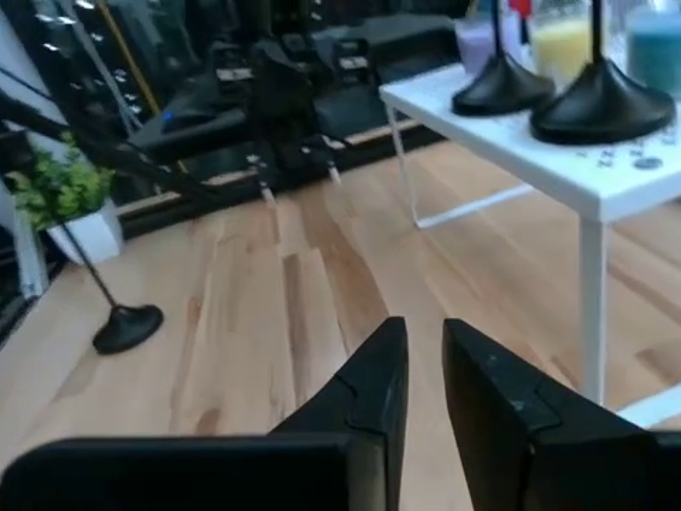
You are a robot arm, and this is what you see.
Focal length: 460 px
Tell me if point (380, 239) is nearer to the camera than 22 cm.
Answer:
no
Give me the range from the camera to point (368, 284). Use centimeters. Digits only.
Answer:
44.7
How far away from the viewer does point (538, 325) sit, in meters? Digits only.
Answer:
0.336
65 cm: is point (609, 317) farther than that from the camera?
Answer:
no
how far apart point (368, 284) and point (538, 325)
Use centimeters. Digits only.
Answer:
16.7
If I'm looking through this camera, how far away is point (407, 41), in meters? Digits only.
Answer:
1.006
